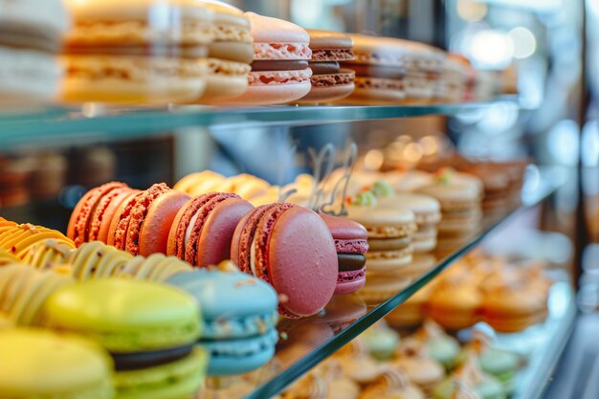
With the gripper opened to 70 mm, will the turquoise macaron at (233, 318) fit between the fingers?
yes
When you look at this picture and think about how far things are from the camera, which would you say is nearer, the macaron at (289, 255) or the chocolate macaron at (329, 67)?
macaron
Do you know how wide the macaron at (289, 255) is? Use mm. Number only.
47
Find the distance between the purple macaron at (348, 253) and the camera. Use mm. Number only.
527
